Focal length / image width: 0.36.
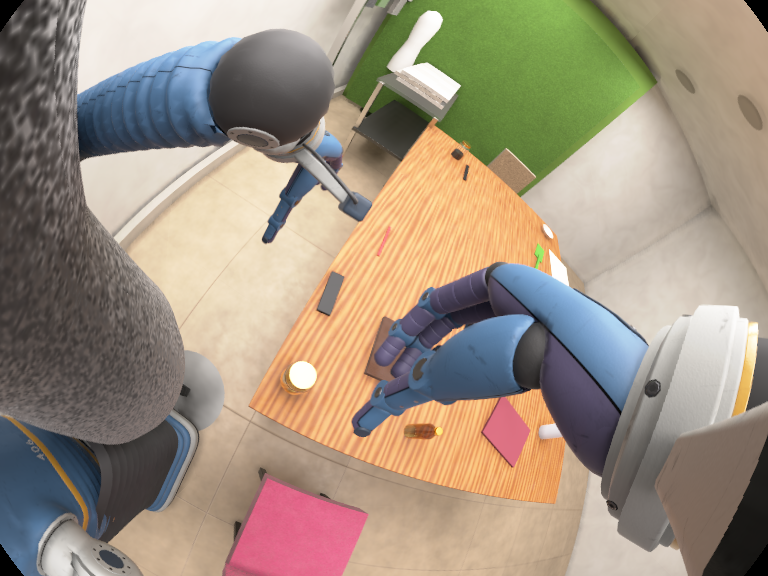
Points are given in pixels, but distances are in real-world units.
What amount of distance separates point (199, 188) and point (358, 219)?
2.032 metres

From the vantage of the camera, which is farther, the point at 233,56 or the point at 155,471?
the point at 155,471

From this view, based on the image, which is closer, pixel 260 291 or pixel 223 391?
pixel 223 391

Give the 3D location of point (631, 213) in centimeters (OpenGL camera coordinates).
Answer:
(382.3, 115.1, -297.9)

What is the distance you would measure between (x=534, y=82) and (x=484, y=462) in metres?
3.332

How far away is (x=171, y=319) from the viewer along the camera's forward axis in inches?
16.61

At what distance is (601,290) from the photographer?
3848mm

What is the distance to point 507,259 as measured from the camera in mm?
1599

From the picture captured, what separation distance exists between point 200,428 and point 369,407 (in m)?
1.461

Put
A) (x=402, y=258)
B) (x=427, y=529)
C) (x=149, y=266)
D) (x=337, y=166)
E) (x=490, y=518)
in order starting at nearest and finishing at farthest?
(x=337, y=166), (x=402, y=258), (x=149, y=266), (x=427, y=529), (x=490, y=518)

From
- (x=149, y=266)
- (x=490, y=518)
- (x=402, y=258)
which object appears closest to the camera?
(x=402, y=258)

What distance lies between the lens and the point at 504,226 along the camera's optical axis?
1.775 meters

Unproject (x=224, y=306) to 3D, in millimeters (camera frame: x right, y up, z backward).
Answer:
(-917, -106, -1417)

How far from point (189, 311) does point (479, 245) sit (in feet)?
5.545

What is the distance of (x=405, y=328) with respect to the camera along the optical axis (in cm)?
18.3

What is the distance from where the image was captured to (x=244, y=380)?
4.298 feet

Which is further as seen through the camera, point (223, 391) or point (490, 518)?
point (490, 518)

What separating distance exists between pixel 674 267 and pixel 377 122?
4.632 metres

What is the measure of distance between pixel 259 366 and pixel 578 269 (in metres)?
5.103

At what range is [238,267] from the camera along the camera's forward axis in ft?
5.091

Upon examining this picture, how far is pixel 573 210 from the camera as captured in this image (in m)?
3.456

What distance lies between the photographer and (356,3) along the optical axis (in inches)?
50.62

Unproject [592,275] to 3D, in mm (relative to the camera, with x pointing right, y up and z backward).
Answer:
(3842, 230, -4121)
